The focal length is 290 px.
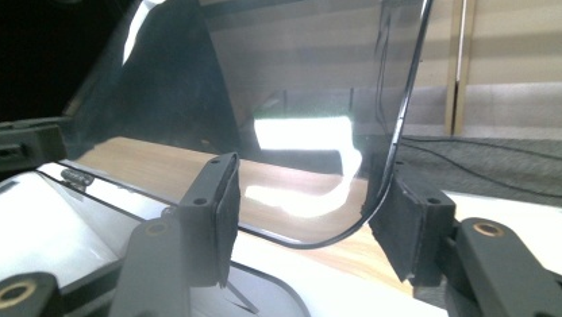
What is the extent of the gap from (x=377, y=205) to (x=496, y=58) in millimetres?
1234

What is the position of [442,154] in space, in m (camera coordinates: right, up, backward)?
(0.669, 0.017, -1.216)

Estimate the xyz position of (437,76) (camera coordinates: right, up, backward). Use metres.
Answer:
(0.610, 0.322, -1.144)

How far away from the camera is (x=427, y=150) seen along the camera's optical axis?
49.37 inches

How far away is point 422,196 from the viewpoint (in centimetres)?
7.4

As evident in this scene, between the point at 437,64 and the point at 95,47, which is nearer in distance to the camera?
the point at 437,64

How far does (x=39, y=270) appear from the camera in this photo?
258mm

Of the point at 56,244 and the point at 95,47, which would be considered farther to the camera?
the point at 95,47

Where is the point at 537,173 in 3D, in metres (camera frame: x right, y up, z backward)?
(0.902, -0.052, -1.032)

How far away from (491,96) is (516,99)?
135 mm

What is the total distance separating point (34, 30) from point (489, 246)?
147.6cm

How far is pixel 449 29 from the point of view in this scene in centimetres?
102.0

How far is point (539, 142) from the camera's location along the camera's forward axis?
44.41 inches

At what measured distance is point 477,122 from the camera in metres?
1.303

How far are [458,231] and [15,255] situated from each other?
379 mm

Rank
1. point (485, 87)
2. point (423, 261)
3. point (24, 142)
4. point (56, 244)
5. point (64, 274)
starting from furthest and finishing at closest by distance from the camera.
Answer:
point (485, 87) → point (56, 244) → point (64, 274) → point (24, 142) → point (423, 261)

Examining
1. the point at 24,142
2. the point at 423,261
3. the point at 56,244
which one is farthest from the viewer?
the point at 56,244

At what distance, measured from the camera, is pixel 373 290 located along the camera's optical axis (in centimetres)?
16.8

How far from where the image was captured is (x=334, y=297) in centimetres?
17.1

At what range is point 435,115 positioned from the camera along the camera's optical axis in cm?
142.1

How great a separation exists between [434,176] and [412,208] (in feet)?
3.949

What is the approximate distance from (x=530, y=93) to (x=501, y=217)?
1.531 m

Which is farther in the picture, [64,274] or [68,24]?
[68,24]
